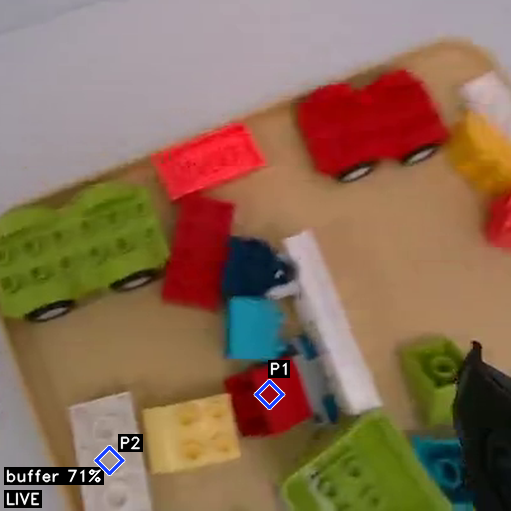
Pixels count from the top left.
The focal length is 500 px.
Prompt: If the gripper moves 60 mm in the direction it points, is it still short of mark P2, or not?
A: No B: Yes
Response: B

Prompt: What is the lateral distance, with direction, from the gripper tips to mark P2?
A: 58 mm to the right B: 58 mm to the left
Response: B

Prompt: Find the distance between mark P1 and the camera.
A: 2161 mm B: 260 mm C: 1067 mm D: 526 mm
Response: B

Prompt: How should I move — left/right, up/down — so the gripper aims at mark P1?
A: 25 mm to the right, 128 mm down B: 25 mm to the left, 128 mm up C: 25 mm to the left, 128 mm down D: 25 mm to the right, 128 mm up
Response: A

